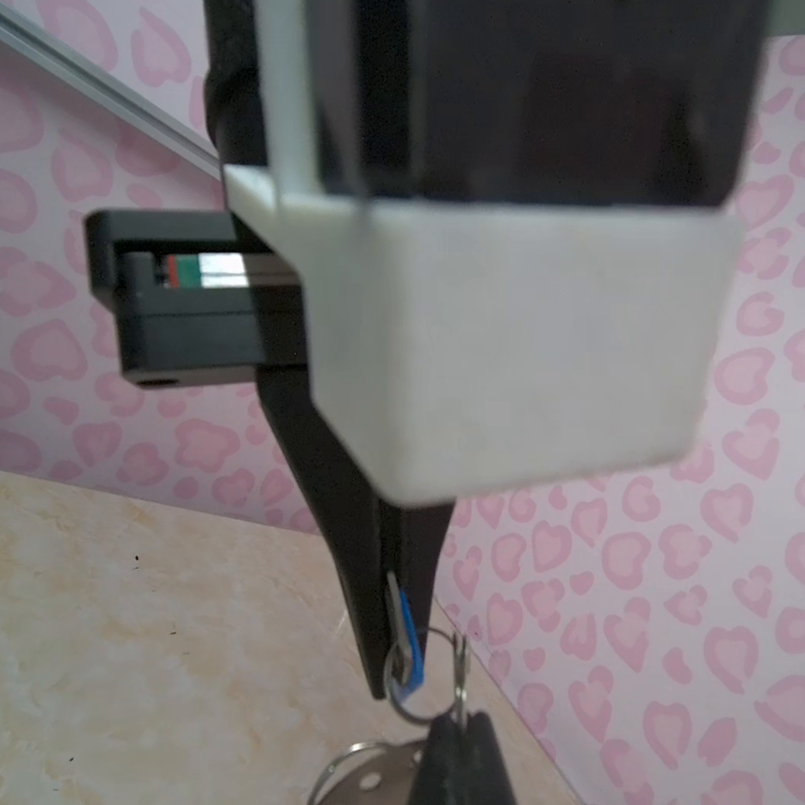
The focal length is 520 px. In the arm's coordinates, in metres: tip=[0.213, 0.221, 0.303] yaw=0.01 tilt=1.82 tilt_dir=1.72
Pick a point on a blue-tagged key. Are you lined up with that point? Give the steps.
Blue-tagged key: at (408, 635)
Spot straight below the gripper: below the image
Offset right in the image ≈ -0.011 m
Offset up in the image ≈ 0.025 m
Image right, in the arm's axes = (cos(yaw), sin(yaw)) = (cos(0.01), sin(0.01)) = (1.000, 0.010)
Image up, in the arm's axes = (-sin(yaw), cos(yaw)) = (-0.010, 1.000)
Move = offset right × image right + offset up × image up = -0.011 × (1.000, 0.010) + 0.025 × (-0.010, 1.000) = (-0.011, 0.025) m
Target = tip + move = (0.213, 0.221) + (-0.011, 0.025) = (0.202, 0.246) m
Length of the move = √((-0.011)² + 0.025²) = 0.027 m
Lined up (within 0.02 m)? 0.027 ≥ 0.02, so no
